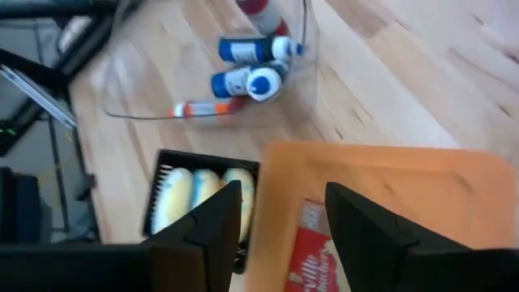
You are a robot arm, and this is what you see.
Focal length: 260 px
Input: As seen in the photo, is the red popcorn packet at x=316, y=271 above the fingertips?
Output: No.
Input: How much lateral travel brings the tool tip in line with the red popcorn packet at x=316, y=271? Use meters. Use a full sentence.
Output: The left-right offset of the red popcorn packet at x=316, y=271 with respect to the end effector is 0.048 m to the right.
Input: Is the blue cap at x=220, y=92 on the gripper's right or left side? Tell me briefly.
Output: The blue cap at x=220, y=92 lies to the gripper's left.
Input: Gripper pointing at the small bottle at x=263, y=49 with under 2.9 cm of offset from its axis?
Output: No.
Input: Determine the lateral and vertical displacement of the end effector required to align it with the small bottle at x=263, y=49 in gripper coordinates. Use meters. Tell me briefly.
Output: Shift 0.007 m to the left and 0.055 m up.
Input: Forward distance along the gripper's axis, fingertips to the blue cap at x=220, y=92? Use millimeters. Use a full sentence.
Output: Along the tool axis, the blue cap at x=220, y=92 sits beyond the tool tip by 246 mm.
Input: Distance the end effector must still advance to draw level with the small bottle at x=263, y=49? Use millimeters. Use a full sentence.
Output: The forward offset of the small bottle at x=263, y=49 from the gripper's fingertips along the tool axis is 241 mm.
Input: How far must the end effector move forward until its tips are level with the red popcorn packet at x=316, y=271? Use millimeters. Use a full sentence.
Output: The forward distance from the fingertips along the tool axis to the red popcorn packet at x=316, y=271 is 115 mm.
